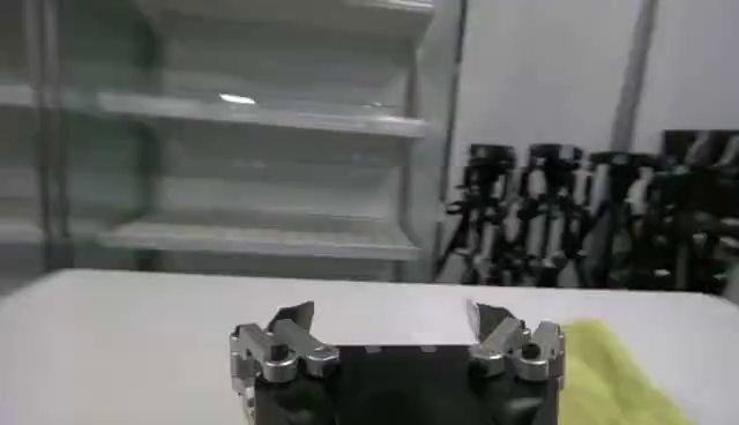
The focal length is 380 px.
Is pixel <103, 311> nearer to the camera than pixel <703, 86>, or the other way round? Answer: Pixel <103, 311>.
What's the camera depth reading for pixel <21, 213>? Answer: 113.9 cm.
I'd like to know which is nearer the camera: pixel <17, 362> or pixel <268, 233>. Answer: Pixel <17, 362>.
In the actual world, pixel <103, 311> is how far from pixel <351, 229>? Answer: 87.4 cm.
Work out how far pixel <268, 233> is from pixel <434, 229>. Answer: 50.1 cm.
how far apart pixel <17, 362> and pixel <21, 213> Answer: 105.7 cm.
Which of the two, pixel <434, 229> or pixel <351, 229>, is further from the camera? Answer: Pixel <351, 229>.
